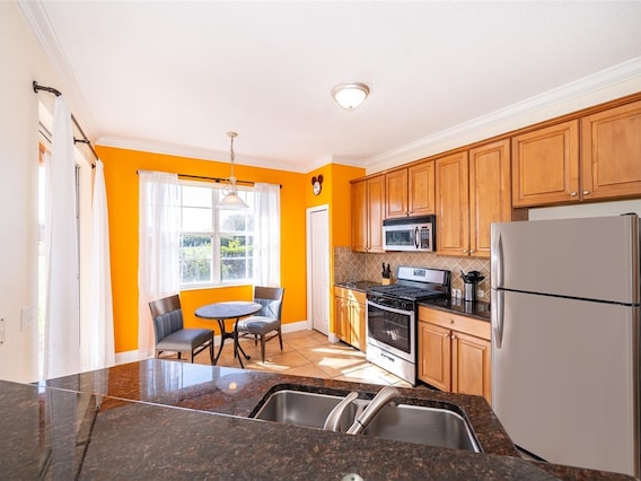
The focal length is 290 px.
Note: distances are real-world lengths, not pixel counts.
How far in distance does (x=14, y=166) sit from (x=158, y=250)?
2344 millimetres

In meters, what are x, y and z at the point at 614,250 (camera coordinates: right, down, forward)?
(1.68, 0.05, 1.63)

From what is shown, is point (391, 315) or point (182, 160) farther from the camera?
point (182, 160)

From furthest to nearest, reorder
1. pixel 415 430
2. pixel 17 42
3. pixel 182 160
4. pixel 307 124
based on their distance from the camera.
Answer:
pixel 182 160 > pixel 307 124 > pixel 17 42 > pixel 415 430

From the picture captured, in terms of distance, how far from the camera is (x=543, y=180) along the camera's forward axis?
90.4 inches

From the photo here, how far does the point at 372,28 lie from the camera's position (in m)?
1.71

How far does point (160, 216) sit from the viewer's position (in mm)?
3727

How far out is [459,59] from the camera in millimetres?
1985

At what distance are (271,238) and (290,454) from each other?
4054 mm

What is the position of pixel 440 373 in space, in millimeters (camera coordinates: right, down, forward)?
(1146, 1261, 2734)

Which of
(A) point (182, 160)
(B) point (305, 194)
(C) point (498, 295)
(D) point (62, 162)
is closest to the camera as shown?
(D) point (62, 162)

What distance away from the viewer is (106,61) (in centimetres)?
204

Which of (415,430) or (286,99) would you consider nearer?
(415,430)

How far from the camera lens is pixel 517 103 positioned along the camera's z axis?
2.60 metres

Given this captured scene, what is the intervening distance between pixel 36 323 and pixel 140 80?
1.85 m

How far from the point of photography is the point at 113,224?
357cm

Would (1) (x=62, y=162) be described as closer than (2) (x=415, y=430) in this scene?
No

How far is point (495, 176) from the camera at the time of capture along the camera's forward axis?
2.63 metres

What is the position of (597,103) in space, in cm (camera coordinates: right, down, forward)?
(213, -106, 220)

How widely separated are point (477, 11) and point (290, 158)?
10.2ft

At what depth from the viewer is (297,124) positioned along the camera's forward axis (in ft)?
10.2

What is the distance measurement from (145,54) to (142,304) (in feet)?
9.28

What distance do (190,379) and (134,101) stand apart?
255 cm
